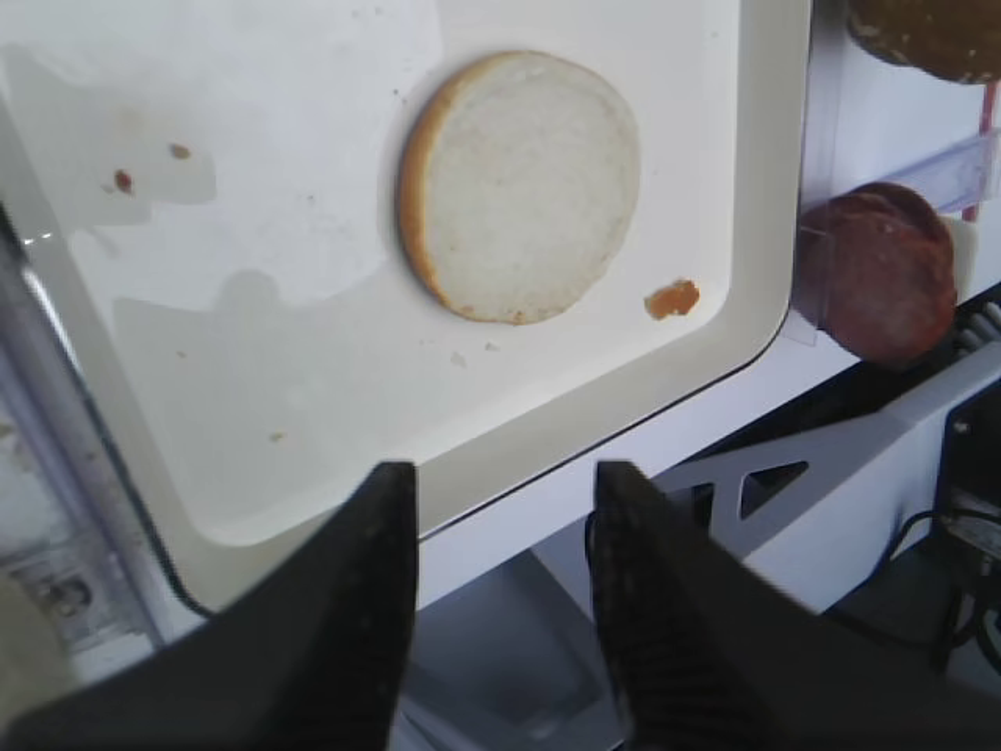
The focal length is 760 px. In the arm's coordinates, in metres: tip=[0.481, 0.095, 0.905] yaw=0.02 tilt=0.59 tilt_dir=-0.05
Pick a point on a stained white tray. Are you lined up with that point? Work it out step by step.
Stained white tray: pixel (283, 313)
Going straight down, the gripper lands at: (254, 292)
Gap right in the image: about 0.008 m
Gap up in the image: about -0.008 m
Image right, in the arm's axes = (cos(yaw), sin(yaw)) = (cos(0.02), sin(0.02)) = (1.000, 0.020)
Image up, in the arm's axes = (-sin(yaw), cos(yaw)) = (-0.020, 1.000)
Move = gap right * image right + gap up * image up = 0.008 * (1.000, 0.020) + (-0.008) * (-0.020, 1.000) = (0.008, -0.008) m
Goal = tip + move = (0.481, 0.095) + (0.008, -0.008) = (0.489, 0.087) m
Distance to move = sqrt(0.008^2 + (-0.008)^2) = 0.011 m
Lined up (within 0.02 m)? 0.011 < 0.02, so yes
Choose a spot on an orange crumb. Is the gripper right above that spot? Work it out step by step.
Orange crumb: pixel (673, 299)
Going straight down, the gripper lands at: (254, 292)
Gap right in the image: about 0.164 m
Gap up in the image: about -0.035 m
Image right, in the arm's axes = (cos(yaw), sin(yaw)) = (cos(0.02), sin(0.02)) = (1.000, 0.020)
Image up, in the arm's axes = (-sin(yaw), cos(yaw)) = (-0.020, 1.000)
Move = gap right * image right + gap up * image up = 0.164 * (1.000, 0.020) + (-0.035) * (-0.020, 1.000) = (0.165, -0.032) m
Goal = tip + move = (0.481, 0.095) + (0.165, -0.032) = (0.646, 0.063) m
Distance to move = sqrt(0.165^2 + (-0.032)^2) = 0.168 m
Lined up (within 0.02 m)? 0.168 >= 0.02, so no
